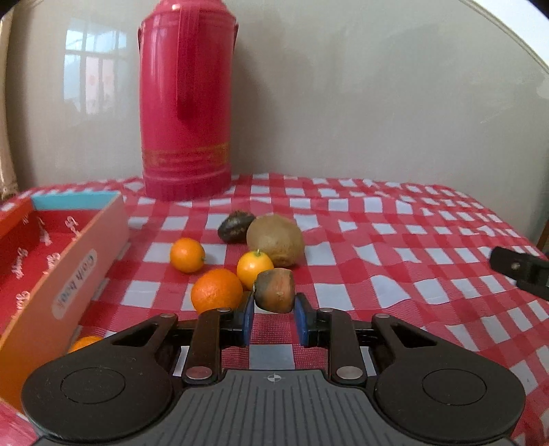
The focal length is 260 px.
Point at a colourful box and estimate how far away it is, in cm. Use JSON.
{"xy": [60, 243], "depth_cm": 23.7}
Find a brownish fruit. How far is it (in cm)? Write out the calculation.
Pixel: (273, 288)
Edges: (274, 268), (274, 312)
Apparent size = 312 - 268 = 44 px
True size: about 2.5 cm
Depth = focal length * true size / apparent size = 260 * 2.5 / 44 = 14.8 cm
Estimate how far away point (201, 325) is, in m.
0.087
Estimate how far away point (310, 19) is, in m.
0.348
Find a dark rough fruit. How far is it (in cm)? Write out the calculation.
Pixel: (233, 230)
Edges: (228, 242), (241, 211)
Apparent size = sqrt((241 - 228)^2 + (242 - 211)^2) = 34 px
True size: about 3.6 cm
Depth = focal length * true size / apparent size = 260 * 3.6 / 34 = 27.5 cm
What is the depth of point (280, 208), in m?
0.343
